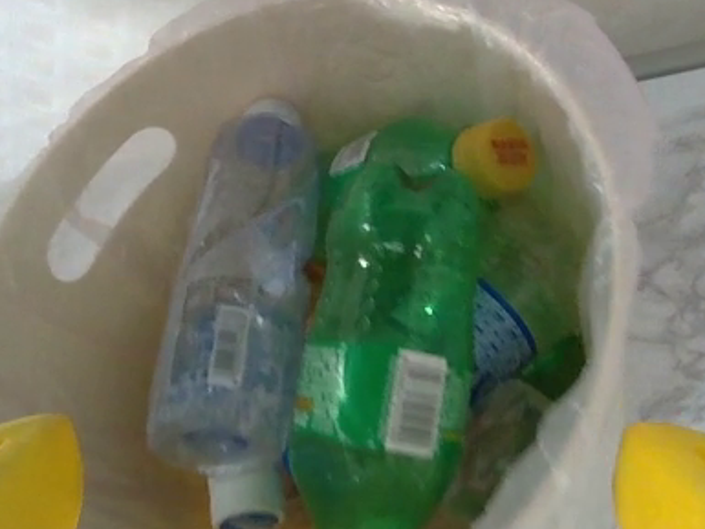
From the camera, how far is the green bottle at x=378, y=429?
226 mm
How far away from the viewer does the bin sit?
338 mm
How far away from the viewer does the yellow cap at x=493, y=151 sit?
279 mm
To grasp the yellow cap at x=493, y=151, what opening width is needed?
33 mm
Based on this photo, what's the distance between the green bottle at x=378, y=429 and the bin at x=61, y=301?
184 mm
